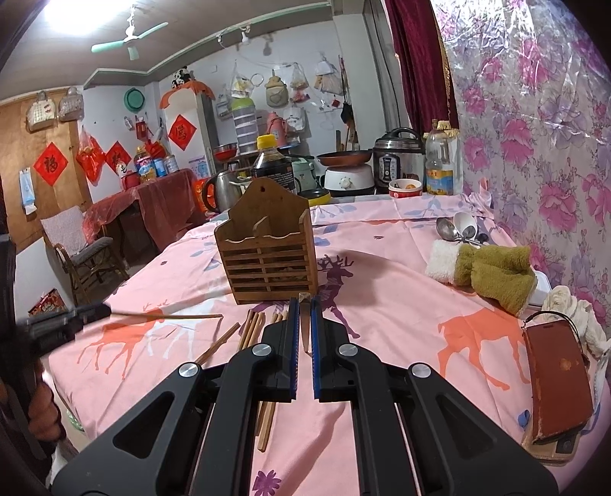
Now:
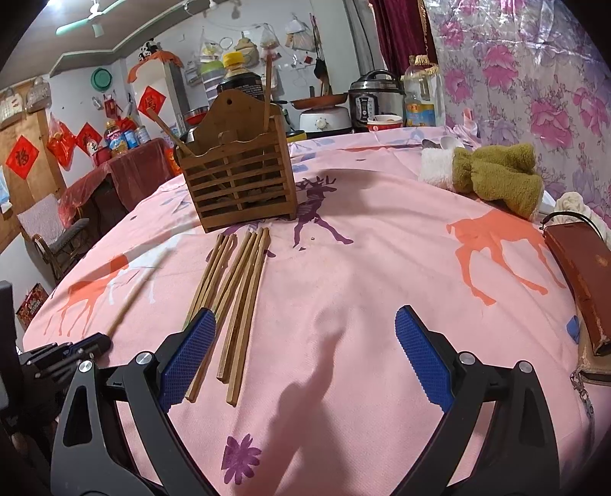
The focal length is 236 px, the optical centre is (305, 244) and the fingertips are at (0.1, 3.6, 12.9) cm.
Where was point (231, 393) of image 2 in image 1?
[261, 443]
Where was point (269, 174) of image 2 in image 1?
[295, 267]
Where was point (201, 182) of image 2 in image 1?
[236, 264]
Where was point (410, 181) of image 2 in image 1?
[417, 274]
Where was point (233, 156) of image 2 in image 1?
[266, 248]
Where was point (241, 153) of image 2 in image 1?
[272, 247]
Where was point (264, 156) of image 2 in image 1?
[292, 252]
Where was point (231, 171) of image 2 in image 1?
[263, 260]
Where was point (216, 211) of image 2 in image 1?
[248, 288]
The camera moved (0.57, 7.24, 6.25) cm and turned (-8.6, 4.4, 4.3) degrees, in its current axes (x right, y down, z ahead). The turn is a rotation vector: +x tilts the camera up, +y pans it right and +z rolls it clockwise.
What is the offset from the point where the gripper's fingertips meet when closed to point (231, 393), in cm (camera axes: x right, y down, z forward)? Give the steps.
Same point in image 1: (261, 443)
Lens distortion: too large to triangulate
Estimated depth: about 12.9 cm
Right of the camera: about -5.0 cm
Down from the camera: about 10.0 cm
Offset = (right, down, depth) - fingertips = (-5.0, 10.0, 12.9) - (0.1, 3.6, 12.9) = (-5.1, 6.4, 0.0) cm
If I closed now, would that point be between the fingertips? no
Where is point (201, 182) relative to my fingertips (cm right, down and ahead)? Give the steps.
Same point in image 1: (236, 264)
Lens distortion: too large to triangulate
Estimated depth: about 29.7 cm
Right of the camera: about -14.5 cm
Down from the camera: about -8.6 cm
Offset = (right, down, depth) - fingertips = (-14.5, -8.6, 29.7) - (0.1, 3.6, 12.9) = (-14.6, -12.2, 16.8) cm
If I closed now, would that point be between the fingertips? no
